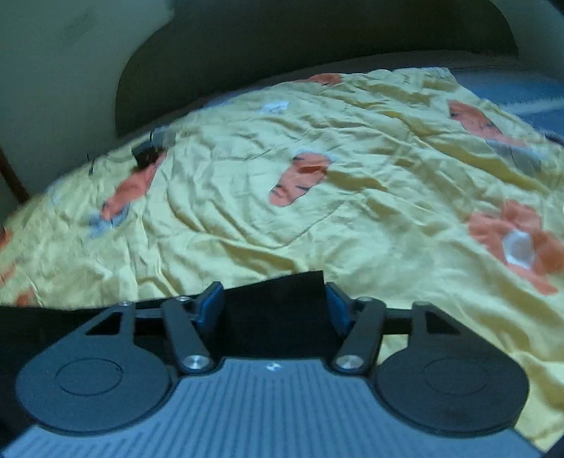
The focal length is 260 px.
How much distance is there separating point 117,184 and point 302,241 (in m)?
0.37

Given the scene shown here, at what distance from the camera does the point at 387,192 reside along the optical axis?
0.20 metres

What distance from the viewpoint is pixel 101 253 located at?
255 mm

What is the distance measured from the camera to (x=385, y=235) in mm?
171

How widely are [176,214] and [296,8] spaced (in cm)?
87.8

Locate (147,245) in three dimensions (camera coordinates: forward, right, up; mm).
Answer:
(240, -124, -22)

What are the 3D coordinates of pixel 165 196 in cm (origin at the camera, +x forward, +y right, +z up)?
(30.2, -13.1, 3.2)

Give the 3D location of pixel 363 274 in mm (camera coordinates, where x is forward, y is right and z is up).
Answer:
(154, 56, -32)

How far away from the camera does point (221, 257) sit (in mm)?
200

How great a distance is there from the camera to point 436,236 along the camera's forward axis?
157 mm

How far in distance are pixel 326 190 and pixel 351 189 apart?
21 mm

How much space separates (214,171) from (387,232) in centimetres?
21.4

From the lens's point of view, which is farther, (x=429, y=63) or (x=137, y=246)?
(x=429, y=63)

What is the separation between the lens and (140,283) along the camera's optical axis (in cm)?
20.3

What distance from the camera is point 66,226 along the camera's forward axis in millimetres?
350

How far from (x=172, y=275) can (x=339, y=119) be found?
0.27 meters

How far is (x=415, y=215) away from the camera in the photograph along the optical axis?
176 millimetres

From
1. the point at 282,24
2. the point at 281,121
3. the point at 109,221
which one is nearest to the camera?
the point at 109,221

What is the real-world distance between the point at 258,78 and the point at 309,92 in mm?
488

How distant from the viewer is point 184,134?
0.47m

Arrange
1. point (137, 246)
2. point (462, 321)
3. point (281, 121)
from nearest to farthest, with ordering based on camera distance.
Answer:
point (462, 321), point (137, 246), point (281, 121)

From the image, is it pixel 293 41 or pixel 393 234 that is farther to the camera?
pixel 293 41

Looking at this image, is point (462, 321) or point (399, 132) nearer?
point (462, 321)
